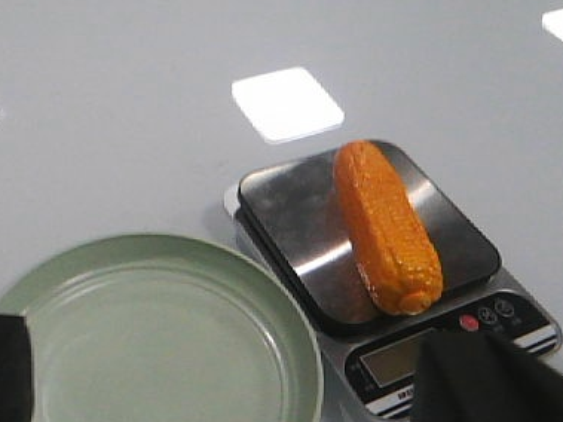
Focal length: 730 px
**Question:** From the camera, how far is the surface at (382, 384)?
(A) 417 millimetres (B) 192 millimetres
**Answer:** (A) 417 millimetres

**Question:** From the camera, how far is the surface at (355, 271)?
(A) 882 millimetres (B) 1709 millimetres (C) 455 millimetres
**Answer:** (C) 455 millimetres

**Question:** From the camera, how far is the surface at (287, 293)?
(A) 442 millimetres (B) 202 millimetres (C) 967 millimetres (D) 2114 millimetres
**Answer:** (A) 442 millimetres

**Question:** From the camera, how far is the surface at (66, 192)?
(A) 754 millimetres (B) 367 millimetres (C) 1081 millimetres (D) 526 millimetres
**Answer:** (D) 526 millimetres

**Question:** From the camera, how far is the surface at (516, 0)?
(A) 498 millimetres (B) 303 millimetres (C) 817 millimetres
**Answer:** (C) 817 millimetres

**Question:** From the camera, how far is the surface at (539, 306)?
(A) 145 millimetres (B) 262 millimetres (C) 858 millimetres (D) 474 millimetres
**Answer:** (D) 474 millimetres

